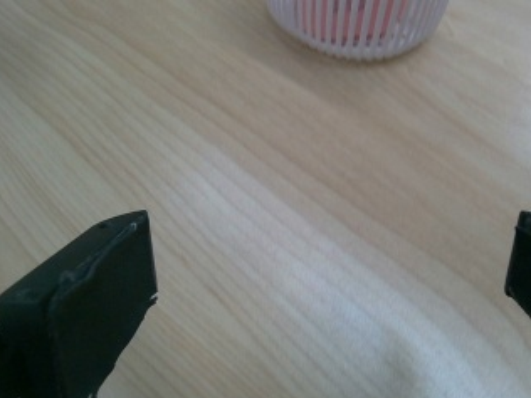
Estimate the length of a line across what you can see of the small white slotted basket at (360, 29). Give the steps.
Physical size: about 9.1 cm
Edges: (288, 30), (434, 30)
Size in pixels = 434 - 288 = 146 px
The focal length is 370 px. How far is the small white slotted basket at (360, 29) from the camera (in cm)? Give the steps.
Distance = focal length * physical size / size in pixels = 370 * 9.1 / 146 = 23.1 cm
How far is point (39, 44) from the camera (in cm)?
25.6
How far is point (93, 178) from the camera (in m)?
0.195
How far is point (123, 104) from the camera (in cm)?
22.3
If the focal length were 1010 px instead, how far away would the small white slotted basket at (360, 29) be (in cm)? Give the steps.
Distance = focal length * physical size / size in pixels = 1010 * 9.1 / 146 = 63.0 cm
